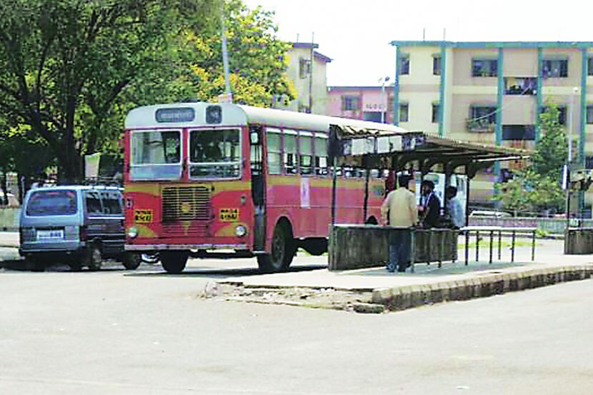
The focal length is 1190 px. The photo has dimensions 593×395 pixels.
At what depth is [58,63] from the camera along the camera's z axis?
3080cm

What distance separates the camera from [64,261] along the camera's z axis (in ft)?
85.7

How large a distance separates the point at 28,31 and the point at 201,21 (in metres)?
5.13

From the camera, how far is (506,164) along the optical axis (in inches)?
3071

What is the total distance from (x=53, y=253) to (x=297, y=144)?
19.4 feet

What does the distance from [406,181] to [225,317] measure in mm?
6991

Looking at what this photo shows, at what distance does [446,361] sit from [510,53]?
6917 centimetres

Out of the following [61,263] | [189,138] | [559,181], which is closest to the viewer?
[189,138]

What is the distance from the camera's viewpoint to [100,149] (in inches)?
1409

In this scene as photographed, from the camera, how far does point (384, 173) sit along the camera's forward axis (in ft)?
88.9

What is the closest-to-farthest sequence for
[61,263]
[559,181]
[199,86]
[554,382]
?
[554,382], [61,263], [199,86], [559,181]

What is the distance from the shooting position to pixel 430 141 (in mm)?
20359

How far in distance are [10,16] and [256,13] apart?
35.1 meters

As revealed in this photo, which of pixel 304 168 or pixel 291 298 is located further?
pixel 304 168

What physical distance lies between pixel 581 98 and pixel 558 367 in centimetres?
6941

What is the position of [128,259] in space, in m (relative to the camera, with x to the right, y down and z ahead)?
(-3.86, 1.43, 27.36)

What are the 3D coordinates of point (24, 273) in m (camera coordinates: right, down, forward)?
(-5.50, 1.55, 24.03)

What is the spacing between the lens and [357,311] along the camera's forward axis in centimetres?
1527

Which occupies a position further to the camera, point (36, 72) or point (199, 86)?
point (199, 86)

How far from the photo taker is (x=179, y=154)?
22.5 metres

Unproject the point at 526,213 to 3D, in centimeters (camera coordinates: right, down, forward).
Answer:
(1423, 101, 7331)

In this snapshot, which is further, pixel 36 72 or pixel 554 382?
pixel 36 72

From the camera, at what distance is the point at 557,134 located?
7300cm
